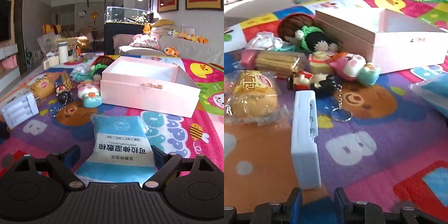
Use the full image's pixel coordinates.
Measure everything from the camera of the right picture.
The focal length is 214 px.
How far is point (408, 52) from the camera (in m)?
0.300
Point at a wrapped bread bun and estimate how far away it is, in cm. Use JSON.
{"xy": [252, 97], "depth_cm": 21.6}
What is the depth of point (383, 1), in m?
0.579
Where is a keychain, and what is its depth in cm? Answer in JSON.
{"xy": [314, 83], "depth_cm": 24.9}
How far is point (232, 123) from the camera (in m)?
0.229
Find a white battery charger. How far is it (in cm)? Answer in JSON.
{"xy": [305, 137], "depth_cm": 14.8}
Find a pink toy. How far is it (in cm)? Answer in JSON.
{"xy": [345, 66], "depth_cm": 26.3}
